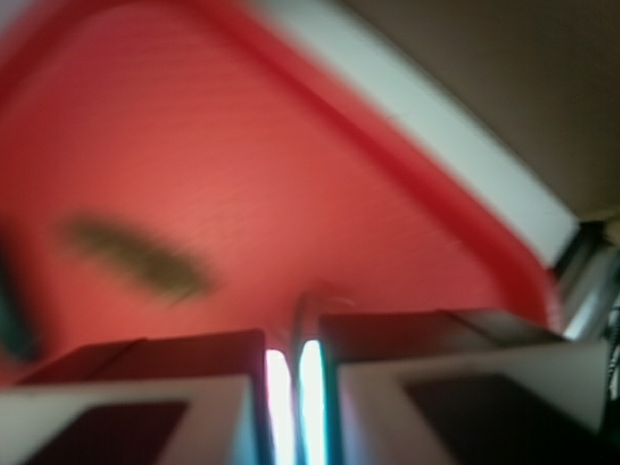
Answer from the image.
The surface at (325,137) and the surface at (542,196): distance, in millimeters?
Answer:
124 mm
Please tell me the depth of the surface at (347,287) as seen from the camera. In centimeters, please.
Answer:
15.9 cm
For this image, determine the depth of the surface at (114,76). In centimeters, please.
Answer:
15.2 cm
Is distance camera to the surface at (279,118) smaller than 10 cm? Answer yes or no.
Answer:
no
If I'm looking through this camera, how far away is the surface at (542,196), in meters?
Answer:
0.184 m
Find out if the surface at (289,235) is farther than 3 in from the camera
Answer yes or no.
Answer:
yes
